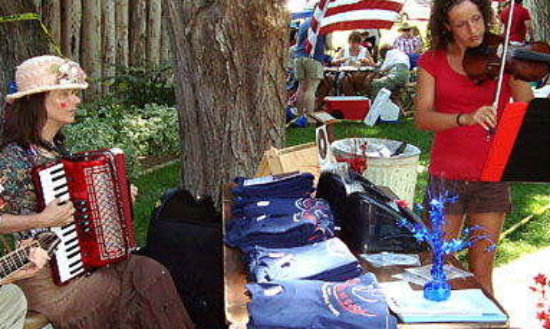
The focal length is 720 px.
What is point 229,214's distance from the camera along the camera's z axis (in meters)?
4.09

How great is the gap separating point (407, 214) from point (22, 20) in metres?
5.52

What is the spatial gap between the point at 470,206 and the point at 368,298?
67.6 inches

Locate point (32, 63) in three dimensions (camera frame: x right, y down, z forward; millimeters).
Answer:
(-1283, -531, 3868)

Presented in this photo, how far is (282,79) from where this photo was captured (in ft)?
17.5

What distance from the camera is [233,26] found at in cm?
506

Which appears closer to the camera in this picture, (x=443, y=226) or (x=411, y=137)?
(x=443, y=226)

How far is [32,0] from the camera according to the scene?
7.94 m

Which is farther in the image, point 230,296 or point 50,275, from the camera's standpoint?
point 50,275

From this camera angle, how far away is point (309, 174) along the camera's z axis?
3.97m

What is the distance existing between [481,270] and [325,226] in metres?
1.13

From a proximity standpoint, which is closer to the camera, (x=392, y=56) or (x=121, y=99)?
(x=121, y=99)

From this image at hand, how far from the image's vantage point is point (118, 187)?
3792mm

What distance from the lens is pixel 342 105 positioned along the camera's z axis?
12440 millimetres

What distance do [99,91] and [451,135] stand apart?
723cm

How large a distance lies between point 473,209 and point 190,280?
68.7 inches

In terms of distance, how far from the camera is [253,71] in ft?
17.1

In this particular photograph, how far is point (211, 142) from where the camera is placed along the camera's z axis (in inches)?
214

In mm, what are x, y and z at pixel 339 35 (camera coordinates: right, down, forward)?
(3064, -6116, 34291)

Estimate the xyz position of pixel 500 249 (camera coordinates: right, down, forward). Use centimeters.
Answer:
(200, 75, 636)

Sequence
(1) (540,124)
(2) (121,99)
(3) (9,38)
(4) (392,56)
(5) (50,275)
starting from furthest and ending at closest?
1. (4) (392,56)
2. (2) (121,99)
3. (3) (9,38)
4. (5) (50,275)
5. (1) (540,124)

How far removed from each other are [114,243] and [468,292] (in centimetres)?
184

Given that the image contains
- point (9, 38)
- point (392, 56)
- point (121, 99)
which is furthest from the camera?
point (392, 56)
